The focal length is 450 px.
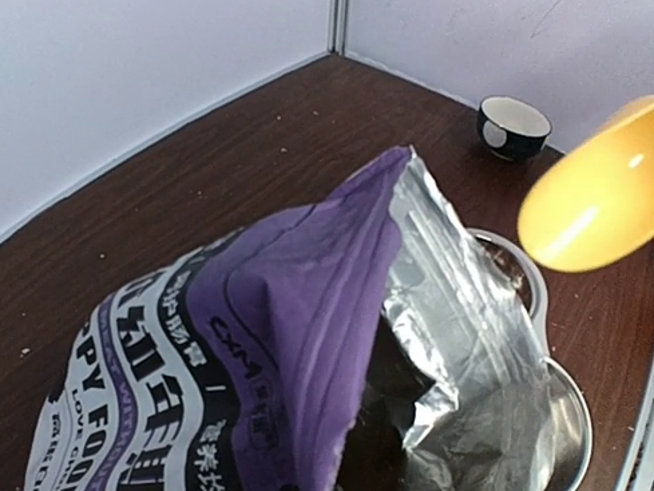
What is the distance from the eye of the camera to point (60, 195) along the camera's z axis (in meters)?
0.529

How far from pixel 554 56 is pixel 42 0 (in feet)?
2.457

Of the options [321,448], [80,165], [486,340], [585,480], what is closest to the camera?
[321,448]

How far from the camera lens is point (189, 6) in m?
0.574

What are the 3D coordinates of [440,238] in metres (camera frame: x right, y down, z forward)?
(0.045, -0.003, 0.176)

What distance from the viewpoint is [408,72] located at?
84.9 cm

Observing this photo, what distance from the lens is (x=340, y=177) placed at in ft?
1.892

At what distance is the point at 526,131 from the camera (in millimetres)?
617

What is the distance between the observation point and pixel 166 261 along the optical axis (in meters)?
0.463

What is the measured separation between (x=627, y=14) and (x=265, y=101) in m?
0.603

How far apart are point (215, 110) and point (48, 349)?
451 mm

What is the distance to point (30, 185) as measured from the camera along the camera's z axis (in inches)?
19.55

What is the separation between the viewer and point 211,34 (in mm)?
635

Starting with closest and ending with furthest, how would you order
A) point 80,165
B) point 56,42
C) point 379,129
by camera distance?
1. point 56,42
2. point 80,165
3. point 379,129

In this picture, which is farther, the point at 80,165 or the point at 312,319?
the point at 80,165

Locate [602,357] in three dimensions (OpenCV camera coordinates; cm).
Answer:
(29.8, 11.6, 41.2)

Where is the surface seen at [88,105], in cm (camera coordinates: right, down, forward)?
(-31.4, -19.2, 52.2)

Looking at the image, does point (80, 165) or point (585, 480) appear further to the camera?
point (80, 165)

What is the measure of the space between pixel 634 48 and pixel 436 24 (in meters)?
0.356

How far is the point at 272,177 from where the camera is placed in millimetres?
569

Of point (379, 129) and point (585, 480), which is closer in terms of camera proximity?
point (585, 480)

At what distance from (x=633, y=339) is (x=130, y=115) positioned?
71.7 centimetres

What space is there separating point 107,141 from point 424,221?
1.791 feet
